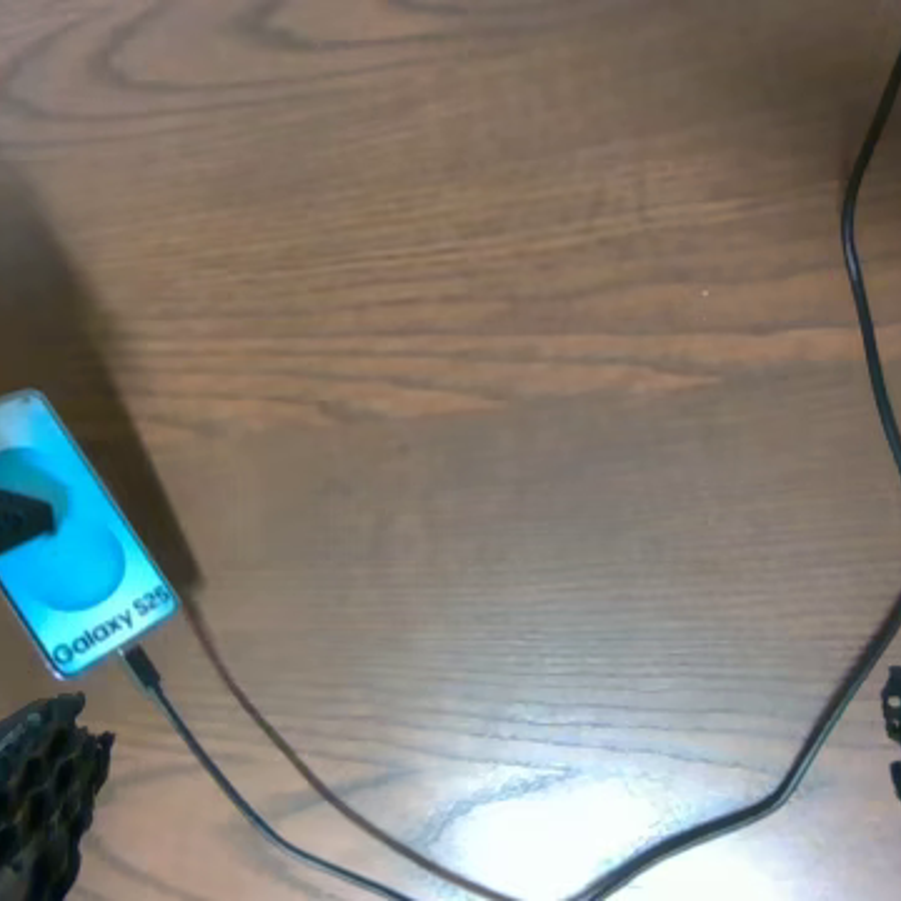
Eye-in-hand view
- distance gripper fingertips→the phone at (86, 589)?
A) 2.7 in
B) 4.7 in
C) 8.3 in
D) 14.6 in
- D) 14.6 in
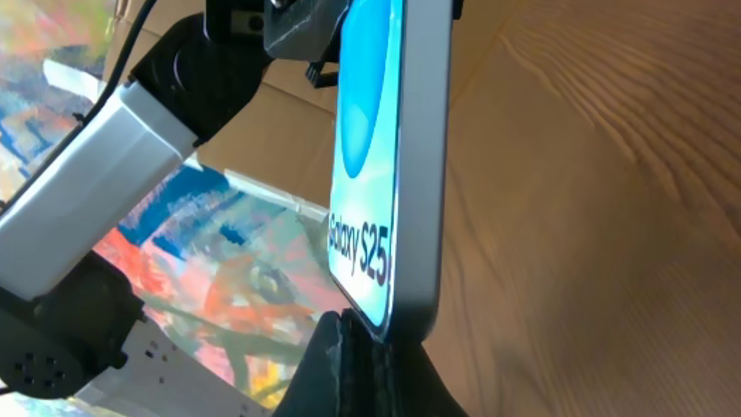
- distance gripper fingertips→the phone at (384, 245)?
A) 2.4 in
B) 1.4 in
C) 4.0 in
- B) 1.4 in
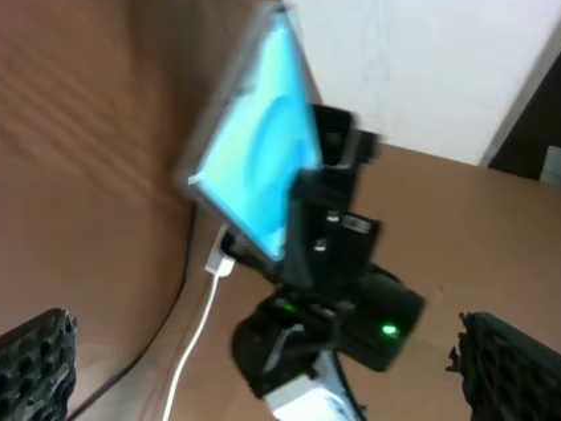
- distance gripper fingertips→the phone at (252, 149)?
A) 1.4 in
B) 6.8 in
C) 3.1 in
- C) 3.1 in
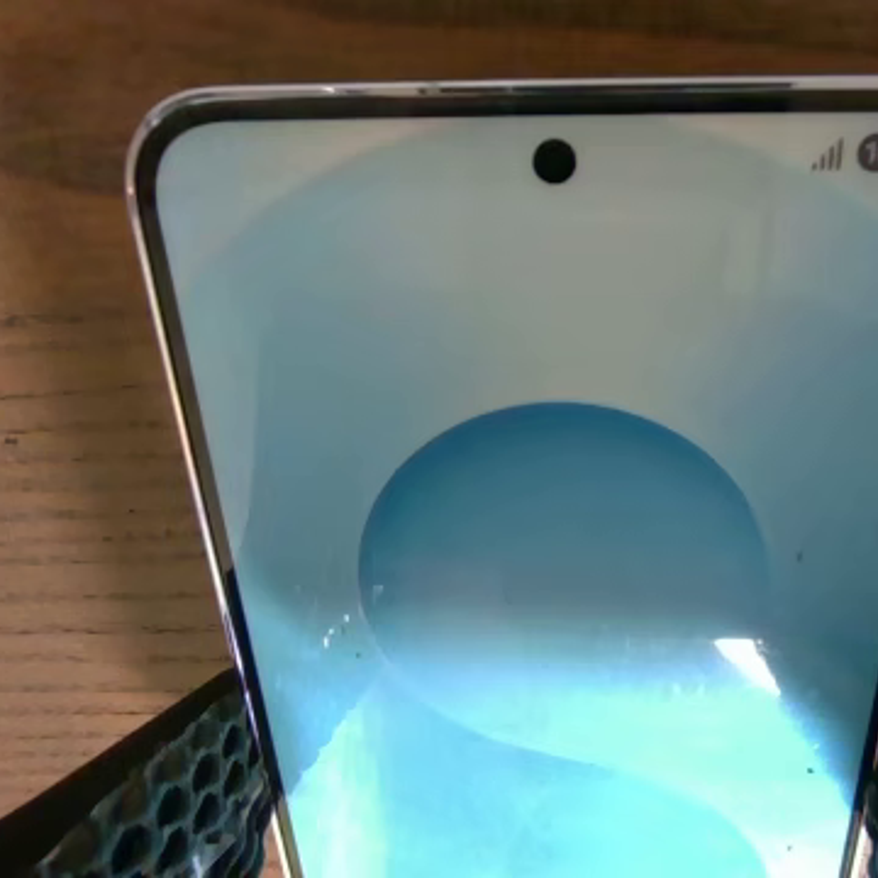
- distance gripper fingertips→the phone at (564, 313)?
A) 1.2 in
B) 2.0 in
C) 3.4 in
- B) 2.0 in
